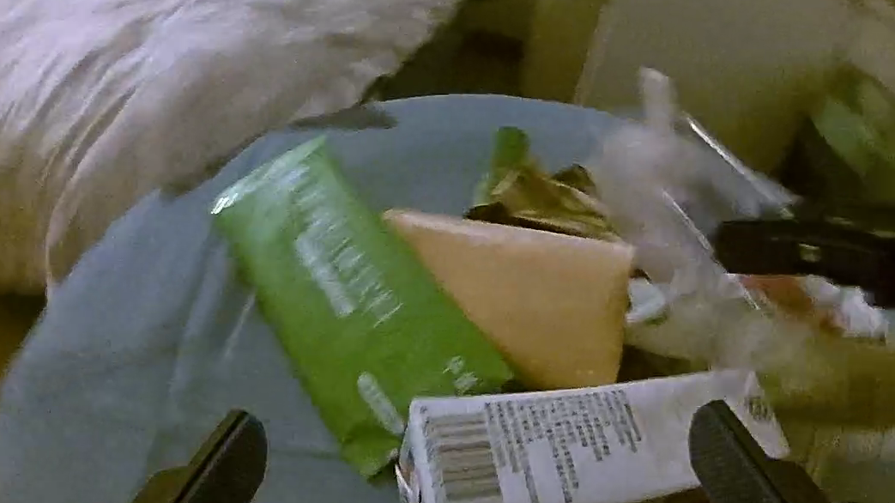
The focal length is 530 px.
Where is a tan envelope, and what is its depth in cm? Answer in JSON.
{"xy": [525, 293], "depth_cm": 18.8}
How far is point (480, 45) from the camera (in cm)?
173.3
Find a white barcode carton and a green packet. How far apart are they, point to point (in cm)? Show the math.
White barcode carton: at (577, 457), depth ≈ 13.2 cm
Green packet: at (353, 293), depth ≈ 18.7 cm
Gap in the image plane ≈ 8.1 cm
Depth gap = 18.7 − 13.2 = 5.5 cm
Distance = √(gap in the image plane² + depth gap²) = √(8.1² + 5.5²) = 9.8 cm
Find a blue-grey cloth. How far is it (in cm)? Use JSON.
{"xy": [87, 422], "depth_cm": 13.8}
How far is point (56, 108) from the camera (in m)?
0.401
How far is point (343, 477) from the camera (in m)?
0.159
